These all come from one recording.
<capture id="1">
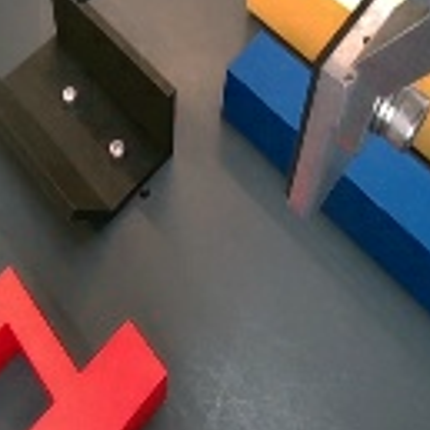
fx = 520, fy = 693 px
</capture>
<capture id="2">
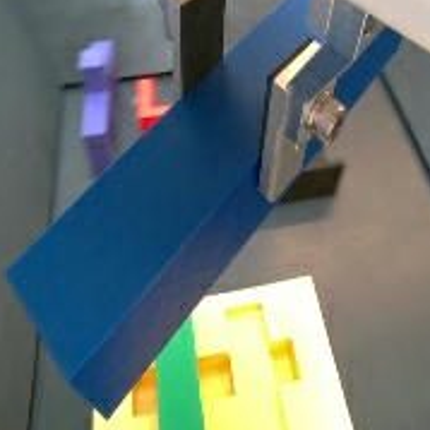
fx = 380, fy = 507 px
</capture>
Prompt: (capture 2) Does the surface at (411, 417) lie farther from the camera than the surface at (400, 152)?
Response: No

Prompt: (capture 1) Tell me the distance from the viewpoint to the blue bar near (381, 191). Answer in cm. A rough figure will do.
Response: The blue bar near (381, 191) has a depth from the camera of 31 cm.

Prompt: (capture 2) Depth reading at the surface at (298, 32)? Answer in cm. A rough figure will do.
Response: The surface at (298, 32) lies at roughly 18 cm from the camera.

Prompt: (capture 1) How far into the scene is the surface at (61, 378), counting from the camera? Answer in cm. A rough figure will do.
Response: Seen from the camera, the surface at (61, 378) lies at a depth of 26 cm.

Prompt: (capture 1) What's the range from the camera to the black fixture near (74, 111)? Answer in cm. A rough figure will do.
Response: The depth at the black fixture near (74, 111) is 36 cm.

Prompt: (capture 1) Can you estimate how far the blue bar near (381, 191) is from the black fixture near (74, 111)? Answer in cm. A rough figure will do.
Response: Between the black fixture near (74, 111) and the blue bar near (381, 191), the distance is 20 cm.

